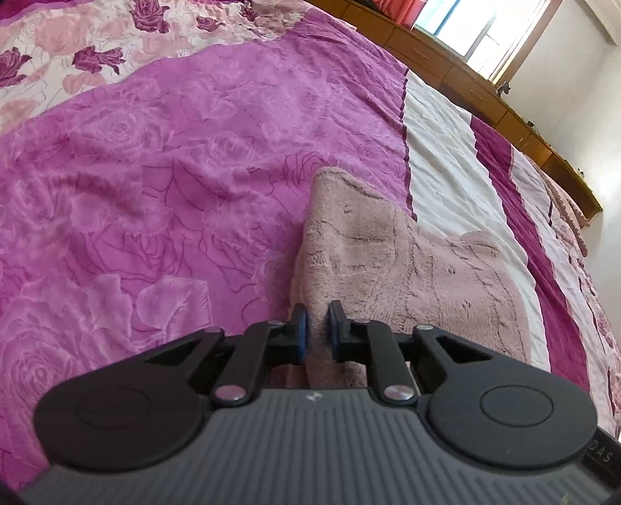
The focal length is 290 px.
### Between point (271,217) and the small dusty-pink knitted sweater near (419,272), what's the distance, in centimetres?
About 12.2 centimetres

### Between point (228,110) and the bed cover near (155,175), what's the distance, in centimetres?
About 15.7 centimetres

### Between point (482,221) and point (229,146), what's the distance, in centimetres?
About 42.2 centimetres

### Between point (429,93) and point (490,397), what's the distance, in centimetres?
About 101.6 centimetres

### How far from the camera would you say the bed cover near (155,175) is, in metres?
About 0.193 metres

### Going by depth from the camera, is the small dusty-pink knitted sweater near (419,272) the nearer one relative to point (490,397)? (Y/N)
N

